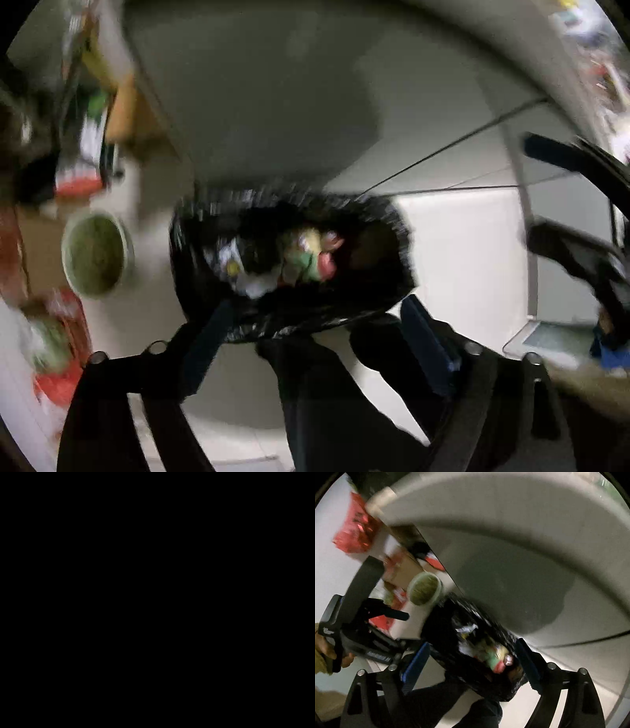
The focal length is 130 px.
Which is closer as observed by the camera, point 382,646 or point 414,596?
point 382,646

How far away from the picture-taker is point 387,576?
792mm

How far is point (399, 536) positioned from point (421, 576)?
0.380m

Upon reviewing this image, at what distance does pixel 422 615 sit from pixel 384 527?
2.702 ft

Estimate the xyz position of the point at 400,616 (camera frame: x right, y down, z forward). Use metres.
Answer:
(-0.140, 0.031, 0.213)

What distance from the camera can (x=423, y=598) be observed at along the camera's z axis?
3.042 ft

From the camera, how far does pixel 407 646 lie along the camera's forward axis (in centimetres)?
15.0

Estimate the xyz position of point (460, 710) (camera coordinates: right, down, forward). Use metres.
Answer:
(-0.070, 0.619, 0.492)

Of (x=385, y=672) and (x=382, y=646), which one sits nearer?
(x=385, y=672)

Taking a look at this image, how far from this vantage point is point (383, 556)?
891 mm

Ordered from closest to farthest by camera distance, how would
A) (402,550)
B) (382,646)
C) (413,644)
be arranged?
(382,646) < (413,644) < (402,550)

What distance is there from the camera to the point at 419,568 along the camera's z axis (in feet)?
3.236

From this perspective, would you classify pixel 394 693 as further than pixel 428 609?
No

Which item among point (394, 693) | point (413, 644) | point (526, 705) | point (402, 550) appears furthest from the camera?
point (402, 550)

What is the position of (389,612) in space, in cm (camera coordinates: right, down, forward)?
(-15.2, 2.1, 18.9)

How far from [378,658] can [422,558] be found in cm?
104.6

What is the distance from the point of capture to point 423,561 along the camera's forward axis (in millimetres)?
1062

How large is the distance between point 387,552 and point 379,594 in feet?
1.310

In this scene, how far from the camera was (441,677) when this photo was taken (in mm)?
696

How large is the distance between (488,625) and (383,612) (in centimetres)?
31.2

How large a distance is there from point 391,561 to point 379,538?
0.807 ft

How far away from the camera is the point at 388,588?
863mm

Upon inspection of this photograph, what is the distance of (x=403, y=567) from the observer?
0.833 meters
